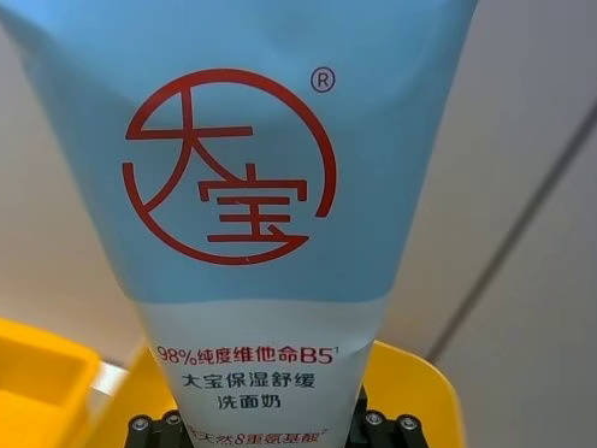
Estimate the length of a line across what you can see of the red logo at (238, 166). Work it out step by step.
Real span ~ 3.5 cm
Endpoints: (123, 166), (335, 166)
Span in pixels = 335 - 123 = 212 px
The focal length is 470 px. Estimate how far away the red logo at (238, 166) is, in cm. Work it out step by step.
Distance from the camera = focal length * real span / span in pixels = 470 * 3.5 / 212 = 7.8 cm
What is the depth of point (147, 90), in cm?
6.9
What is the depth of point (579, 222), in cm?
25.4
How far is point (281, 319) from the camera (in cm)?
9.9
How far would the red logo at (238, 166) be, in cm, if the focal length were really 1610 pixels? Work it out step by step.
Distance from the camera = focal length * real span / span in pixels = 1610 * 3.5 / 212 = 26.6 cm
